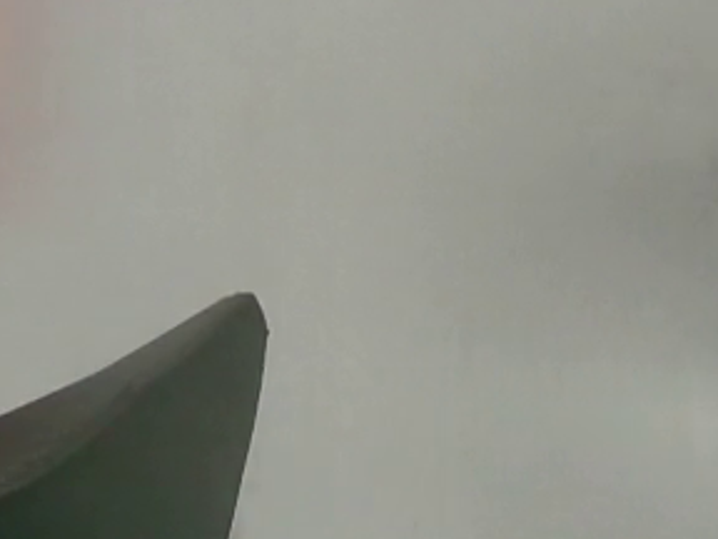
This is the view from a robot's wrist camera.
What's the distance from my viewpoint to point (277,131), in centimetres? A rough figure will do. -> 49
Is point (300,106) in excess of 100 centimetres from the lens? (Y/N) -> N.
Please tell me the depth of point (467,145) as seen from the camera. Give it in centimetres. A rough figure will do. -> 44
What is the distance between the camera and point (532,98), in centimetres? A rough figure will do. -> 43
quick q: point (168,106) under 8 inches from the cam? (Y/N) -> N.
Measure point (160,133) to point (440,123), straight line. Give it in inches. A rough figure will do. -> 6
